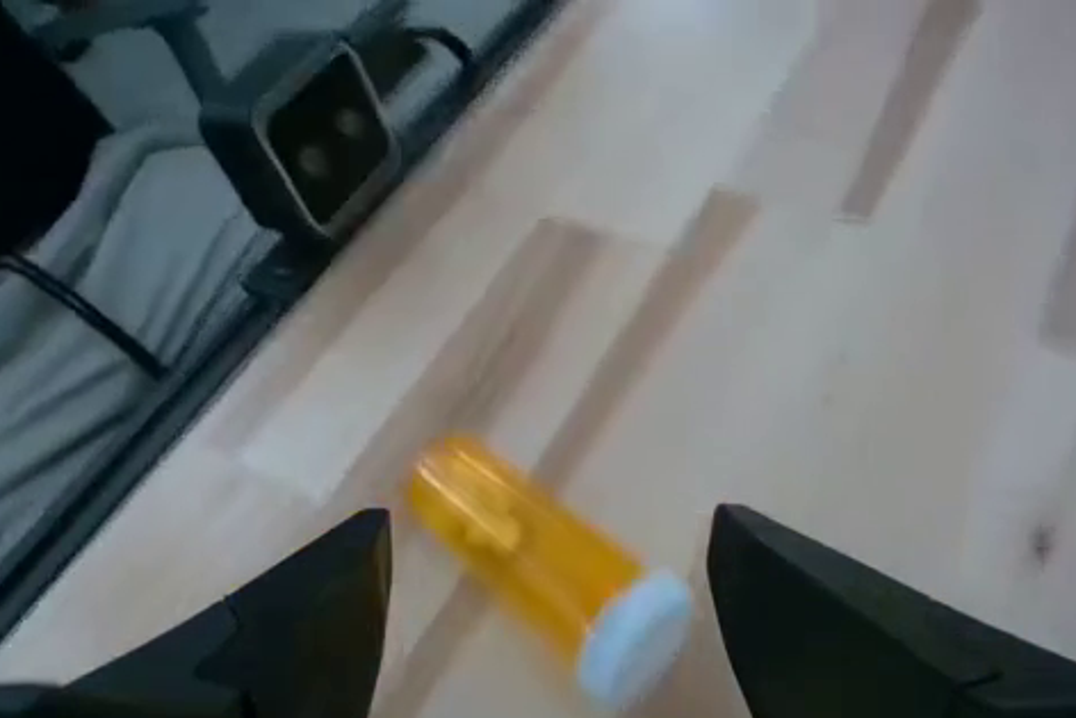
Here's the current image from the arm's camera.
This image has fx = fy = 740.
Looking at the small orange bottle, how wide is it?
0.023 meters
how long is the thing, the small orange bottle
0.068 meters
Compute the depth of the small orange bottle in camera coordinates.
0.131 meters
